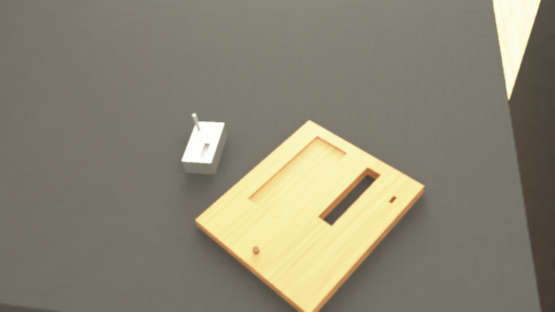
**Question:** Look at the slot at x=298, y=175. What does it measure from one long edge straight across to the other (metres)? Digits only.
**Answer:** 0.053

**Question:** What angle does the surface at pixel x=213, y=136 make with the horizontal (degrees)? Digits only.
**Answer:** 1

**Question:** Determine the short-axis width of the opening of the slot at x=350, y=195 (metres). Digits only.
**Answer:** 0.022

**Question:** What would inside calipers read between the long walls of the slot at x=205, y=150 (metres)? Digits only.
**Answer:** 0.009

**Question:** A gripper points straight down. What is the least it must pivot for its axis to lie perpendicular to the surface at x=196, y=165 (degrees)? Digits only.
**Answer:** 88

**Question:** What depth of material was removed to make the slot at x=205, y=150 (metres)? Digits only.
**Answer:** 0.006

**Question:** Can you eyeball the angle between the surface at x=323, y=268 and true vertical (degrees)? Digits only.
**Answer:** 90

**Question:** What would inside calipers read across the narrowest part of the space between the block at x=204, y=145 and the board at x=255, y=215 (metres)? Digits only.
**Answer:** 0.047

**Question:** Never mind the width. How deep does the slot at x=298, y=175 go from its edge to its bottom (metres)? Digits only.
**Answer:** 0.005

